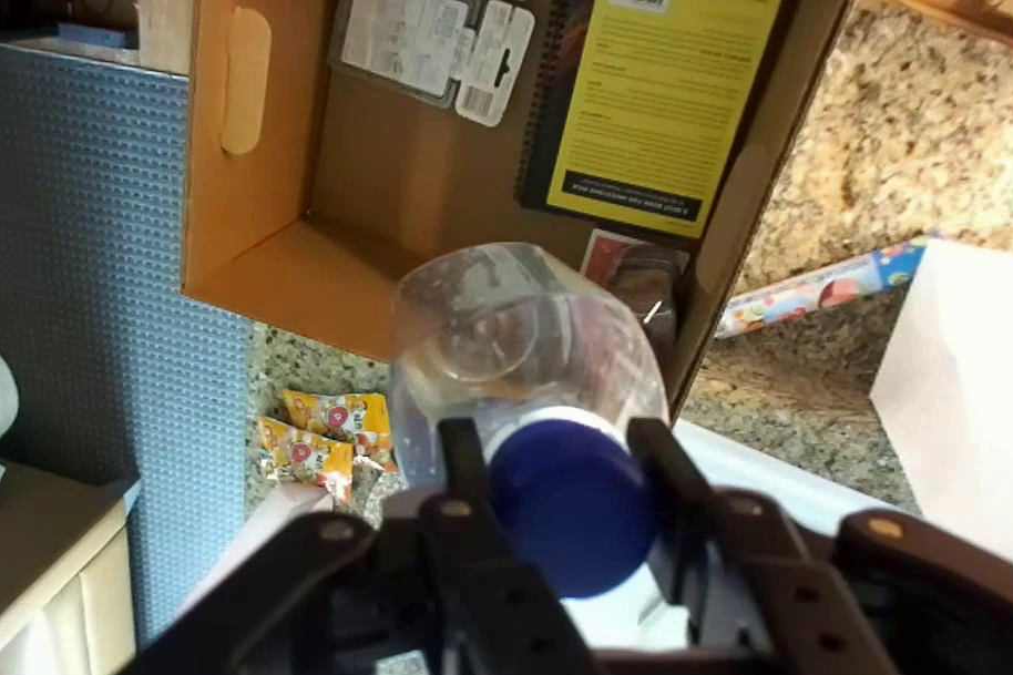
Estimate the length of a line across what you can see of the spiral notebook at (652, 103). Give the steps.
Actual span: about 17.7 cm
Endpoints: (537, 81), (741, 120)
Apparent span = sqrt((741 - 537)^2 + (120 - 81)^2) = 208 px
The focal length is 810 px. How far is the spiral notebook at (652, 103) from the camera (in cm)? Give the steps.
Depth = focal length * actual span / apparent span = 810 * 17.7 / 208 = 68.9 cm
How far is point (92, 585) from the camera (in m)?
2.169
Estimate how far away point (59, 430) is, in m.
2.271
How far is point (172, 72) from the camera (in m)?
1.719
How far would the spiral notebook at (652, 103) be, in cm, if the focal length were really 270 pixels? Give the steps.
Depth = focal length * actual span / apparent span = 270 * 17.7 / 208 = 23.0 cm
